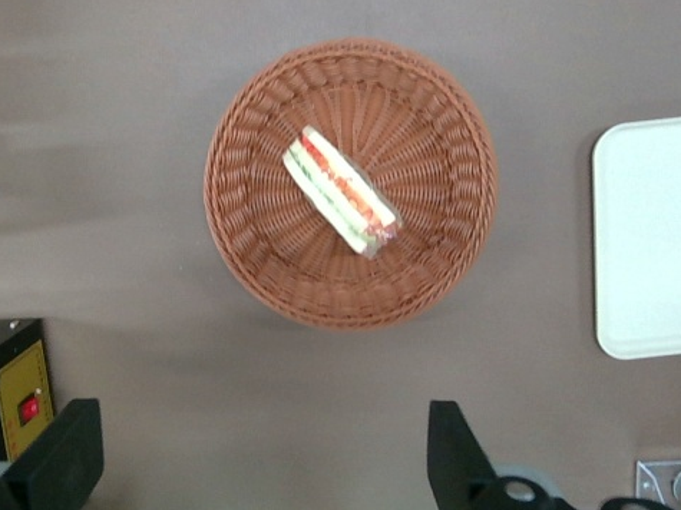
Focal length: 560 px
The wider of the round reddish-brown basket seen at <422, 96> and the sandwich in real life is the round reddish-brown basket.
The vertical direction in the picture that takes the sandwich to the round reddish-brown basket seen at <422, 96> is up.
